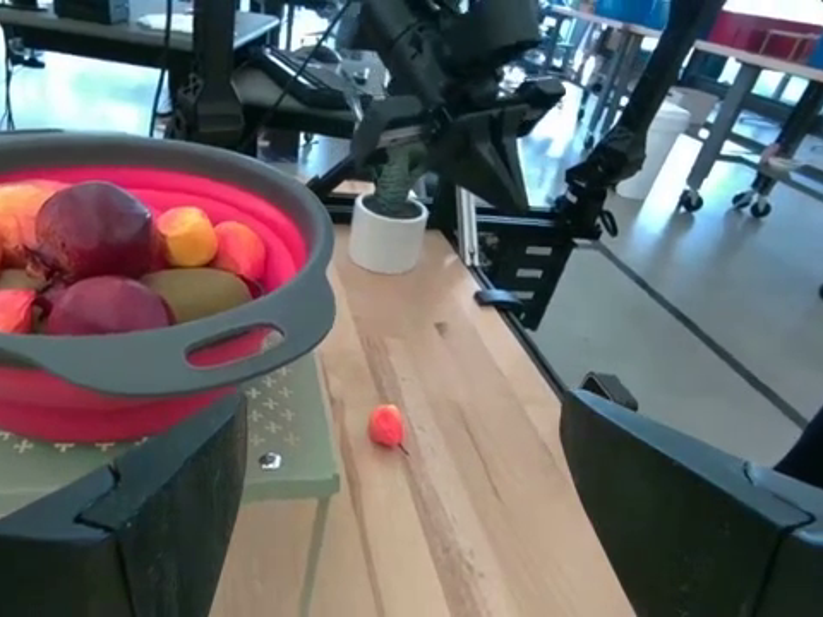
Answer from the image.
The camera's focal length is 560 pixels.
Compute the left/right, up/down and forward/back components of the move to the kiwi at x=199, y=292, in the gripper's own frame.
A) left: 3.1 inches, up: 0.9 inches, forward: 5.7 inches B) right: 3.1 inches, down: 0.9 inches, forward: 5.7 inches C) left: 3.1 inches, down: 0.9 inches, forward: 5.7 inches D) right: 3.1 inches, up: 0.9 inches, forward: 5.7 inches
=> C
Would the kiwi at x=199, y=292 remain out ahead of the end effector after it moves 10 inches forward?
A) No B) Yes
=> A
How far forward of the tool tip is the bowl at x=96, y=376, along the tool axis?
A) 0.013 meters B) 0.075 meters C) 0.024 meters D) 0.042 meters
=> D
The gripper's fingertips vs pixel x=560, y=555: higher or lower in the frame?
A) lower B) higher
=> B
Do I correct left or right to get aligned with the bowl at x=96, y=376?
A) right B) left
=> B
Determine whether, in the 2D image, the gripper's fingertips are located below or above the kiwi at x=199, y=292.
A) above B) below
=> B
